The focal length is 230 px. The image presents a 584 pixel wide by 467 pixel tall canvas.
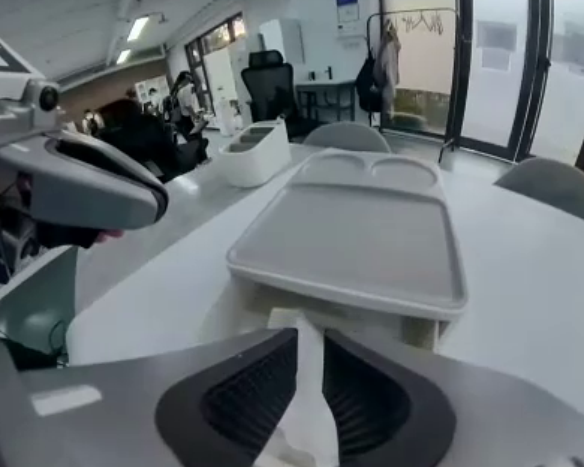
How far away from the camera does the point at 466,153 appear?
6.654ft

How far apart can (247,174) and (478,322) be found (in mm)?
458

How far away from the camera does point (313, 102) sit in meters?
2.72

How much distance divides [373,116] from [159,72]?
6329mm

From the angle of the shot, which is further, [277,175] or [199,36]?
[199,36]

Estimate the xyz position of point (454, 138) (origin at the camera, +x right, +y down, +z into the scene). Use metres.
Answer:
(1.863, -1.087, 2.085)

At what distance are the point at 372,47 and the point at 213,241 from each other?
281.5 cm

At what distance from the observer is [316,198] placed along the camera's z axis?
0.25 metres

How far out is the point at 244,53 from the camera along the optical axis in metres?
2.76

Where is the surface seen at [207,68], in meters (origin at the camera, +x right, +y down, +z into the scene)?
(-2.179, -4.049, 4.651)

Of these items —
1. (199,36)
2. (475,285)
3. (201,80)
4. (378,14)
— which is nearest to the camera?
(475,285)

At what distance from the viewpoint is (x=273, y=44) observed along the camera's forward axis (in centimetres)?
242.1

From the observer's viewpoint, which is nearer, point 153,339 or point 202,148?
point 153,339

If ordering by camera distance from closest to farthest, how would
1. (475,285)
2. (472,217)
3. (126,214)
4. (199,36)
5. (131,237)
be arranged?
1. (126,214)
2. (475,285)
3. (472,217)
4. (131,237)
5. (199,36)

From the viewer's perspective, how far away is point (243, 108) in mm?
3627

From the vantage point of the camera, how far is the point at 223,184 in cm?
51.9

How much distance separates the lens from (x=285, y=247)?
7.83 inches

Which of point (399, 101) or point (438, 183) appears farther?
point (399, 101)

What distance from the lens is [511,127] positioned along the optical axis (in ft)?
5.11

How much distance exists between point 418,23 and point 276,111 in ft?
5.88

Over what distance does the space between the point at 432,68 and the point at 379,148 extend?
2398 mm

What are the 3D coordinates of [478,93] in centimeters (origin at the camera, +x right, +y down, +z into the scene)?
(191.6, -144.4, 163.2)

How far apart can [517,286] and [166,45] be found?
27.150ft
